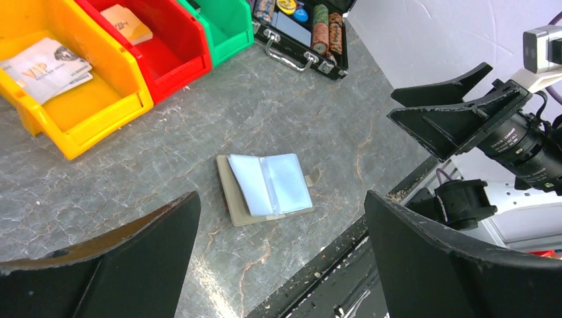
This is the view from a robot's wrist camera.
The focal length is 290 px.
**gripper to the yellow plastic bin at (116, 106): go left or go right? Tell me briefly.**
Easy: left.

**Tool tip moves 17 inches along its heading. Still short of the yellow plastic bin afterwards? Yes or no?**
No.

